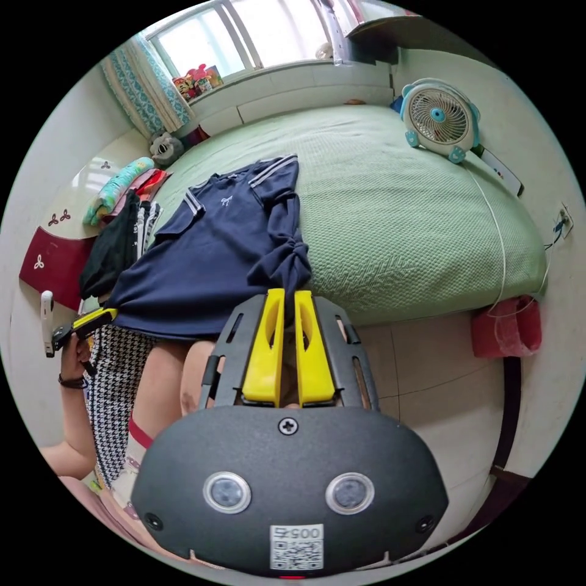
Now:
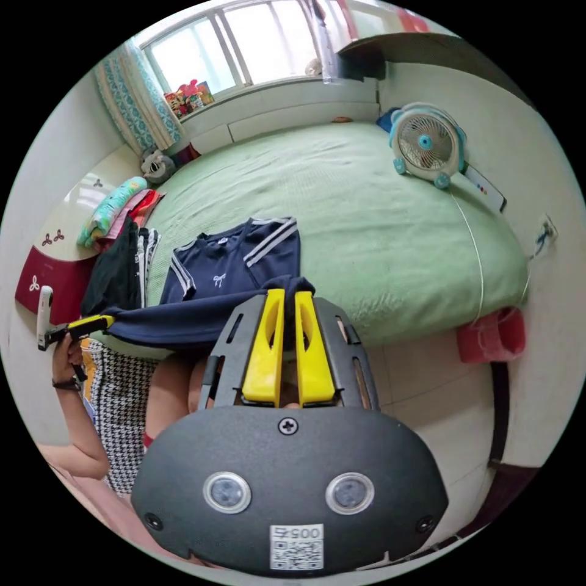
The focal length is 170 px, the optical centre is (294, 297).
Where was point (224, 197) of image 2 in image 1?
[228, 168]
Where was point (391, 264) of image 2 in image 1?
[403, 225]
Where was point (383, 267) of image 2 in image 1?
[393, 228]
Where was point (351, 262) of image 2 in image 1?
[356, 220]
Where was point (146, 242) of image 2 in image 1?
[147, 213]
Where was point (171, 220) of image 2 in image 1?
[175, 194]
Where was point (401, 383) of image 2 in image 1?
[409, 374]
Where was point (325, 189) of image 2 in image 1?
[331, 155]
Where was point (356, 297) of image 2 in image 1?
[361, 257]
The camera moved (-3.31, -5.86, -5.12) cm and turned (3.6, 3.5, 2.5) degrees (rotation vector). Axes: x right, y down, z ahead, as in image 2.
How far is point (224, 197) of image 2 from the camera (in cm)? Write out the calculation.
In image 1: (228, 168)
Lens distortion: too large to triangulate
Estimated depth ~ 63.1 cm
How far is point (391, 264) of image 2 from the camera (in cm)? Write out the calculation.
In image 1: (403, 225)
Lens distortion: too large to triangulate
Estimated depth ~ 36.4 cm
